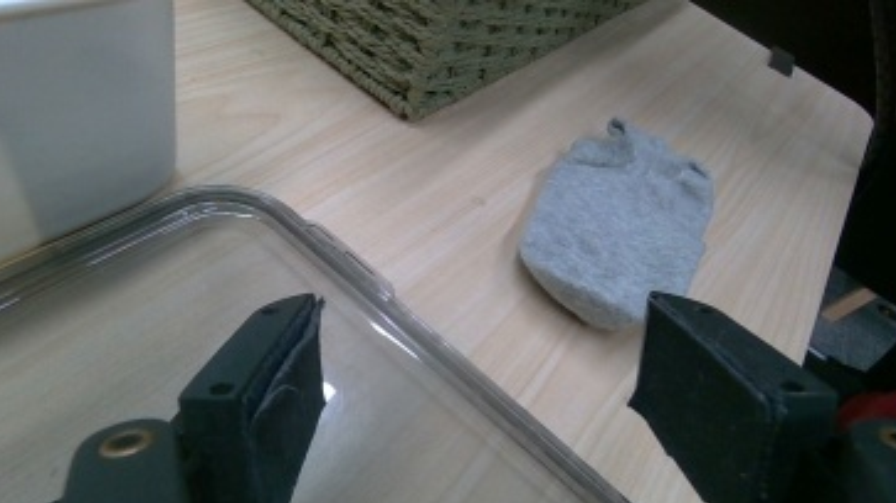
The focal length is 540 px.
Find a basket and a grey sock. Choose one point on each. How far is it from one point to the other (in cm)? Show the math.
Basket: pixel (420, 50), depth ≈ 22.6 cm
Grey sock: pixel (613, 245), depth ≈ 23.1 cm
Gap across the image ≈ 11.7 cm
Depth gap = 23.1 − 22.6 = 0.5 cm
Straight-line distance = √(gap across the image² + depth gap²) = √(11.7² + 0.5²) = 11.7 cm
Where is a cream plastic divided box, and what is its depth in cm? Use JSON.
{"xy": [43, 75], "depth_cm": 12.2}
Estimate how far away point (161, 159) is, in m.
0.175
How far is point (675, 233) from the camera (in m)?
0.242
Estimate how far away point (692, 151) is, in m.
0.312
